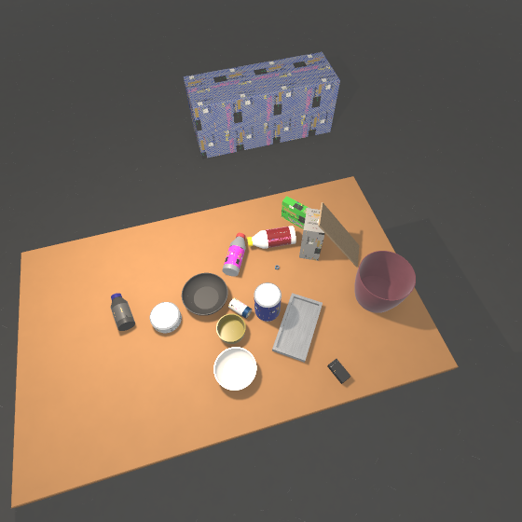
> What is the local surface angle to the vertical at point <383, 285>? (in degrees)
89
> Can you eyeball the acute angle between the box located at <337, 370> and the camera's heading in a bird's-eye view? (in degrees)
35
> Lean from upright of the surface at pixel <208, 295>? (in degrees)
90
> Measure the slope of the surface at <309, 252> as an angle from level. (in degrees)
90
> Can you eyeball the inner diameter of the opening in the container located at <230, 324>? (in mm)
76
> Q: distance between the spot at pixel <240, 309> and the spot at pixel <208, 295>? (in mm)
116
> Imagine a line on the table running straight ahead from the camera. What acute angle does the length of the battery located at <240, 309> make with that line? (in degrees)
55
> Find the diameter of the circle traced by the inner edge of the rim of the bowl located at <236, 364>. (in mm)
106
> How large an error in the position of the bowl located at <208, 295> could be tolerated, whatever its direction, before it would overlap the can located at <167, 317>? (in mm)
18
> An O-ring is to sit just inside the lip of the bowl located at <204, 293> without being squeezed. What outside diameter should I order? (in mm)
130
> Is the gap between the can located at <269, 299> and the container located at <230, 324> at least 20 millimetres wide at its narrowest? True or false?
true
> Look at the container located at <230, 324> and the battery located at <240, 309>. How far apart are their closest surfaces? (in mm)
10
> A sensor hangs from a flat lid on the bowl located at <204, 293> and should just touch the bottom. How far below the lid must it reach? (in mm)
31
